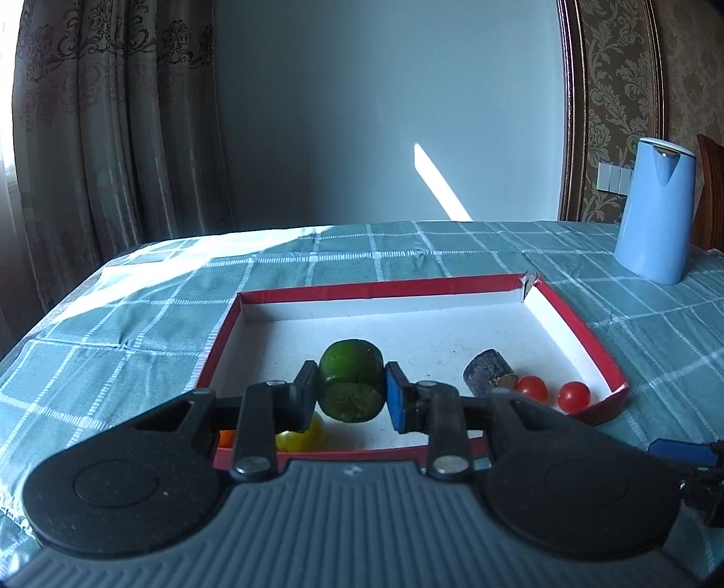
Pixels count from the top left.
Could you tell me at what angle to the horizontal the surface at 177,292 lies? 0°
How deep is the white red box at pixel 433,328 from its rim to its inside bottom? 30 mm
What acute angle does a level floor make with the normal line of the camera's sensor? 29°
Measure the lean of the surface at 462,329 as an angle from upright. 87°
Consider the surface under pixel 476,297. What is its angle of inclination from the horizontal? 72°
